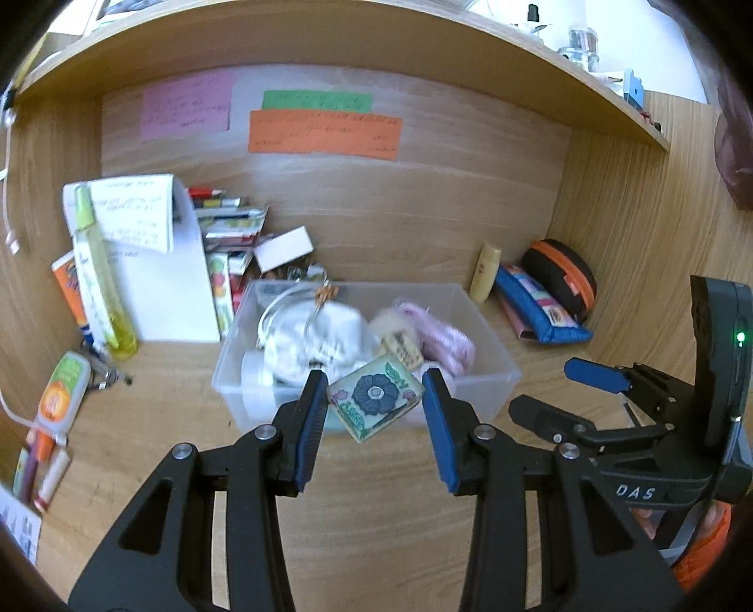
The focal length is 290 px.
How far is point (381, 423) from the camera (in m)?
0.110
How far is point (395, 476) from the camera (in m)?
0.218
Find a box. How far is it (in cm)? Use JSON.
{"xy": [492, 377], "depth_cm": 22.8}
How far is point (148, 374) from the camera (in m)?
0.254
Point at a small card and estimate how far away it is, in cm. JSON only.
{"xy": [380, 391], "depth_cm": 11.8}
